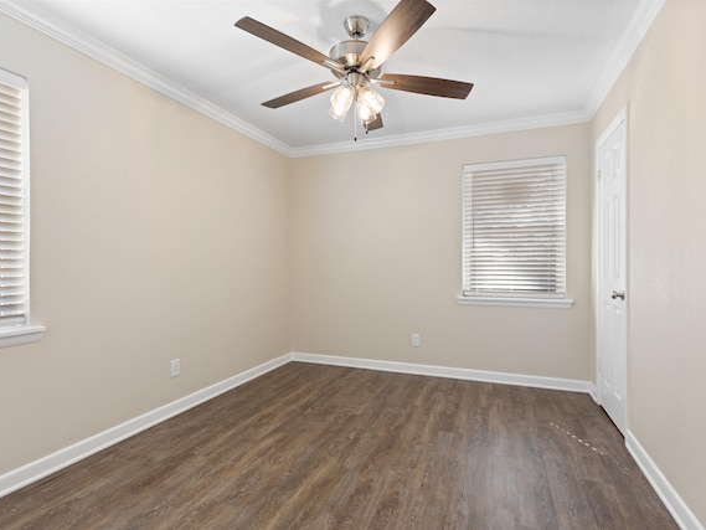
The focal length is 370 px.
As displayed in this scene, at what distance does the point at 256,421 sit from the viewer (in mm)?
2938

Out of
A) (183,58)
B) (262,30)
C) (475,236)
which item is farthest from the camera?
(475,236)

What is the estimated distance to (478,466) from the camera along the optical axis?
2.23 metres

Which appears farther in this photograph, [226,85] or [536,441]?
[226,85]

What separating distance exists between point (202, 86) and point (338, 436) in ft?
9.50

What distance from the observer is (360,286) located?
4344 mm

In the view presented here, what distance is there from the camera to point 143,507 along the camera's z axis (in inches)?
76.1

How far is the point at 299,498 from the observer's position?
1976 millimetres

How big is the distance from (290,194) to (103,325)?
2635 mm

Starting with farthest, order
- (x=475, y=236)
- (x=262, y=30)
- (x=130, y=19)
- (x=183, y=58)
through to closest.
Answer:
(x=475, y=236) > (x=183, y=58) > (x=130, y=19) > (x=262, y=30)

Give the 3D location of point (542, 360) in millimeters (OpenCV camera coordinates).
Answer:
(1869, 938, 3566)

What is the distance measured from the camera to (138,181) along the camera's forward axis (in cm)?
278

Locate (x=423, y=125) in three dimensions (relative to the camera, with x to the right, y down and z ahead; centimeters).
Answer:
(73, -143, 379)

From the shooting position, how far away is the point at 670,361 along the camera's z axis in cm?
177

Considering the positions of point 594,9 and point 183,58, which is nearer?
point 594,9

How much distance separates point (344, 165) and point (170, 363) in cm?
274

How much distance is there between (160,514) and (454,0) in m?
3.05

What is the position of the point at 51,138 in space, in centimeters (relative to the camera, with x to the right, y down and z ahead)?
(-176, -74, 225)

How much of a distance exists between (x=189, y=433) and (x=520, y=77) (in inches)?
143

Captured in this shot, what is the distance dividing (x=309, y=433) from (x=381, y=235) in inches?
89.6

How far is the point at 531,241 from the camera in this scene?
3621mm

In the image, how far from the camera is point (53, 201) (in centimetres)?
227

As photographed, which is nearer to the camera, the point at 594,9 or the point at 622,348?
the point at 594,9
